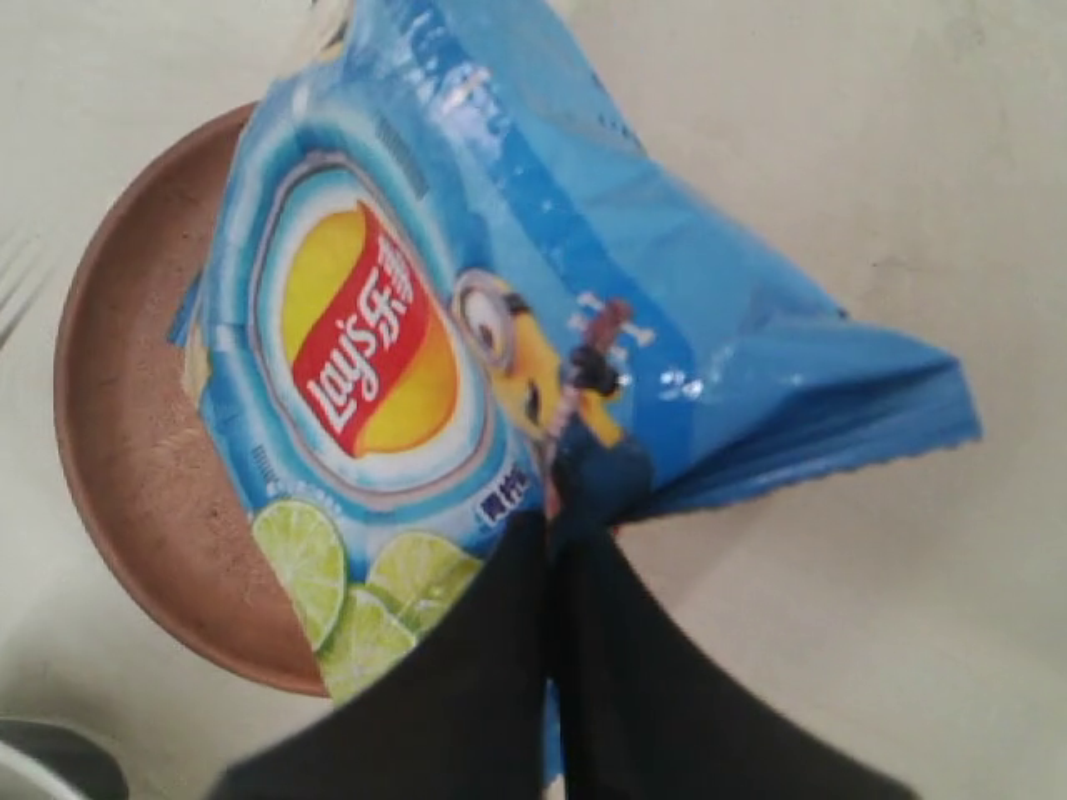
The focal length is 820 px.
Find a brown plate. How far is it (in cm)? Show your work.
Position in the image: (150, 487)
Edge pixels: (141, 175), (201, 653)
Size in pixels = √((201 − 141)² + (653 − 175)²) = 482 px
Real size ≈ 11.9 cm
Depth = focal length × real size / size in pixels = 820 × 11.9 / 482 = 20.2 cm
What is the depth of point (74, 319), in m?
0.207
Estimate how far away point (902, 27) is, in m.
0.200
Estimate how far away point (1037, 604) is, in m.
0.196
